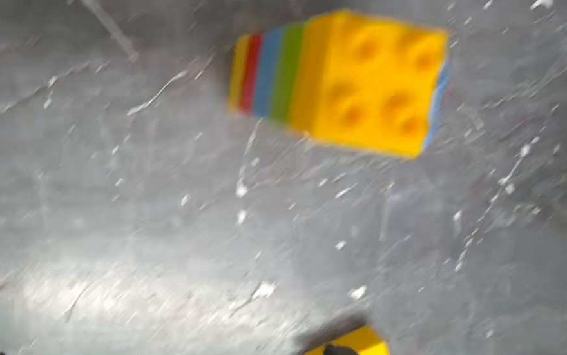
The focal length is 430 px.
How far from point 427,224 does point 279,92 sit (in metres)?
0.14

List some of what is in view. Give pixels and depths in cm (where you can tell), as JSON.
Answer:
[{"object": "assembled column", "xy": [337, 80], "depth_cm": 11.9}, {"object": "yellow brick", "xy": [366, 350]}]

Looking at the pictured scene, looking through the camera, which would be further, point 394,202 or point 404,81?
point 394,202

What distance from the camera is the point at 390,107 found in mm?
126

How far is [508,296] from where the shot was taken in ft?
0.94

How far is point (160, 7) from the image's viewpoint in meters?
0.18

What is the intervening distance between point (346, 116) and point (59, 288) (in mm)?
156

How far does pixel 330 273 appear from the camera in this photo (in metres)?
0.24

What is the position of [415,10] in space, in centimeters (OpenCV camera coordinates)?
(6.2, -7.8, 23.2)

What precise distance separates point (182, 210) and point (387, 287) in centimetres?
11.9

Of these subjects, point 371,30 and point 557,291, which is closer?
point 371,30

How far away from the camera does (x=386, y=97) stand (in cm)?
12.5

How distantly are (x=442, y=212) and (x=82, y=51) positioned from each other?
0.20 metres

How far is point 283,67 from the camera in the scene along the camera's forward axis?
0.470 feet

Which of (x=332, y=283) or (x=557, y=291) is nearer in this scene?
(x=332, y=283)

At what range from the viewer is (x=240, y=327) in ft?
0.76

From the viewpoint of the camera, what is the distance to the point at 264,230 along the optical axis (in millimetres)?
226

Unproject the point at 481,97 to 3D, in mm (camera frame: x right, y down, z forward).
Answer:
(96, -40, 255)
